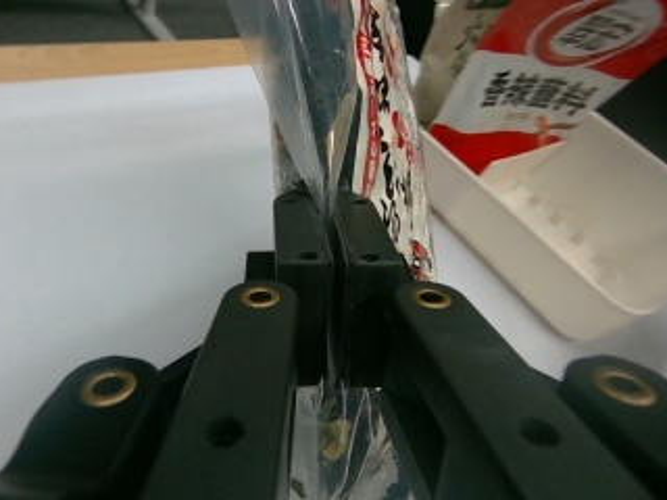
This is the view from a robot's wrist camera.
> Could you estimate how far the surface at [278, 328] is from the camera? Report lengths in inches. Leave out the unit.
2.6
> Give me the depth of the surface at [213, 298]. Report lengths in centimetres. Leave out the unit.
24.4
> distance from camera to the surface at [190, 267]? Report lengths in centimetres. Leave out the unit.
25.1
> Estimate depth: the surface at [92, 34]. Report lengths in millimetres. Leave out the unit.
1487
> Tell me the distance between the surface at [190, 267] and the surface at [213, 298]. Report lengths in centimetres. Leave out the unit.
2.4
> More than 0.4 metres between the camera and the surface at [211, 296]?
no
